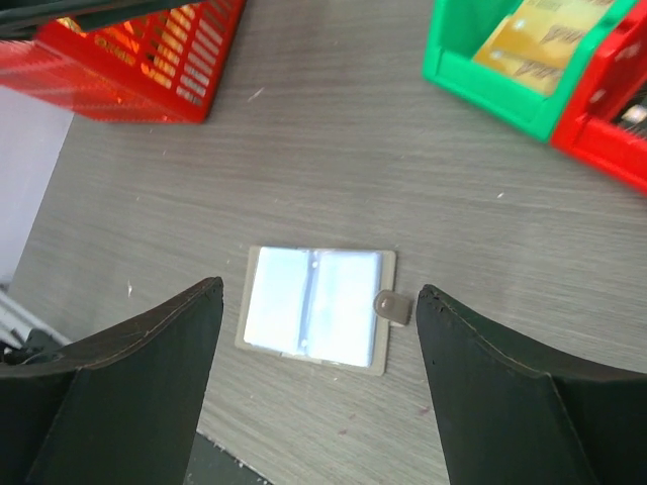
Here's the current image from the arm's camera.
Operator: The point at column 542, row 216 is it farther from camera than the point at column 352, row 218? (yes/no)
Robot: no
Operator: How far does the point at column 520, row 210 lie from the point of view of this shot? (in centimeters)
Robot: 29.8 cm
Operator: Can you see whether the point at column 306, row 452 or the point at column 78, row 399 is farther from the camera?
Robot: the point at column 306, row 452
